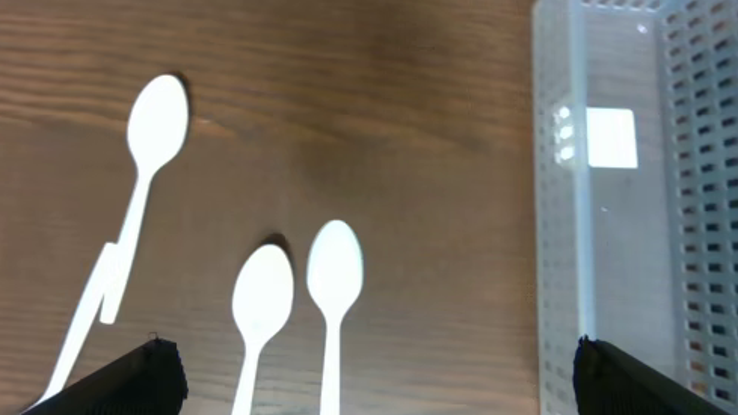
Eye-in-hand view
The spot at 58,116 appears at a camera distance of 33.6 centimetres.
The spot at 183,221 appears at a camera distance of 33.5 centimetres.
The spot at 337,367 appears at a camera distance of 33.2 centimetres.
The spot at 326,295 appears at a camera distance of 33.4 centimetres.
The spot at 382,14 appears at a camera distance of 36.5 centimetres.
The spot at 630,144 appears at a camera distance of 36.6 centimetres.
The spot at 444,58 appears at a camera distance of 36.5 centimetres.
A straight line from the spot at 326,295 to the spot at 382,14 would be 21.1 centimetres long.
